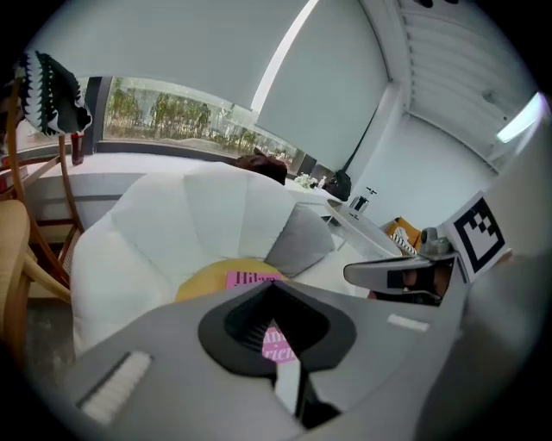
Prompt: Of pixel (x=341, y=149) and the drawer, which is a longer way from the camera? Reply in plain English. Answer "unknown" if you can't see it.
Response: unknown

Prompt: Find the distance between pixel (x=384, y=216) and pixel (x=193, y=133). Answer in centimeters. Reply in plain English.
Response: ~351.7 centimeters

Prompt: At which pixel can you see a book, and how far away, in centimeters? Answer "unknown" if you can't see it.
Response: (x=250, y=278), 34.8 centimeters

